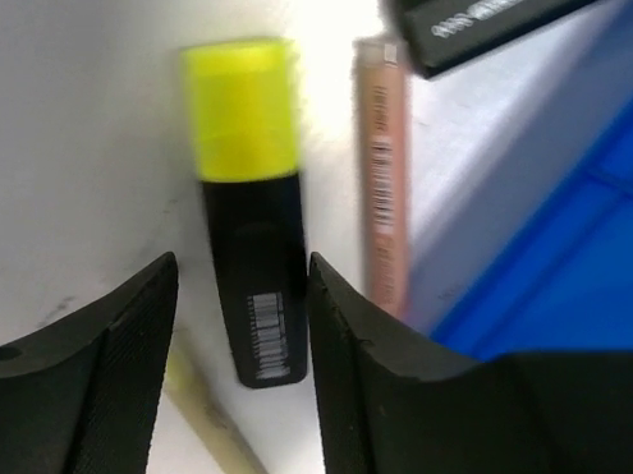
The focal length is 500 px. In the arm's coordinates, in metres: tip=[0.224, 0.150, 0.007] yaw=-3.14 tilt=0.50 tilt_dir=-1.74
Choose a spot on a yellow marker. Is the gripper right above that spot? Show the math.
Yellow marker: pixel (250, 214)
Where the gripper would land: (238, 262)
Offset right in the image: about 0.003 m
Offset up in the image: about 0.022 m
Image right, in the arm's axes = (cos(yaw), sin(yaw)) = (cos(-3.14), sin(-3.14)) = (-1.000, -0.002)
Image up, in the arm's axes = (-sin(yaw), cos(yaw)) = (0.002, -1.000)
Move = offset right * image right + offset up * image up = 0.003 * (-1.000, -0.002) + 0.022 * (0.002, -1.000) = (-0.003, -0.022) m
Target = tip + move = (0.224, 0.150) + (-0.003, -0.022) = (0.221, 0.128) m
Length of the move = sqrt((-0.003)^2 + (-0.022)^2) = 0.022 m
Lined up (within 0.02 m)? 0.022 >= 0.02, so no
